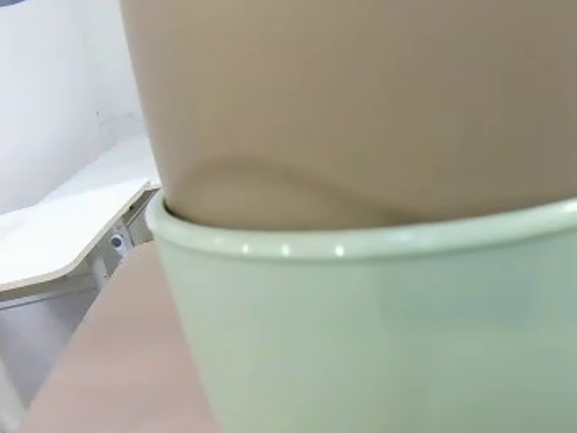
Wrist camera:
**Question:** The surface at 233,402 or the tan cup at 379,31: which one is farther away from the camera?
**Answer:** the surface at 233,402

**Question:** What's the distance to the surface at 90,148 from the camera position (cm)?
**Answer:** 309.0 centimetres

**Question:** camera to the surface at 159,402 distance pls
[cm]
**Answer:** 54.2 centimetres

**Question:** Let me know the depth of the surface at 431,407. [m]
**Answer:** 0.064 metres

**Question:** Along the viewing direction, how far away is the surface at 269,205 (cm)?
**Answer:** 6.5 centimetres

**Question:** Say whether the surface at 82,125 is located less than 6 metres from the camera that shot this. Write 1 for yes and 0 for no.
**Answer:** 1

